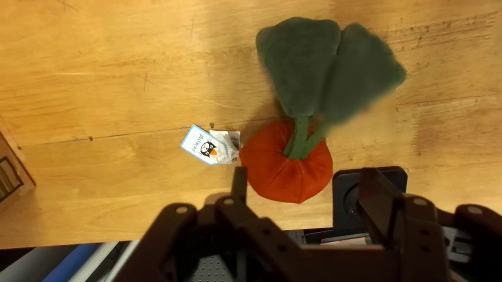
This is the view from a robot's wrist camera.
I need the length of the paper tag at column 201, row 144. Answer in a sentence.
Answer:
At its longest, the paper tag at column 201, row 144 measures roughly 4.5 cm.
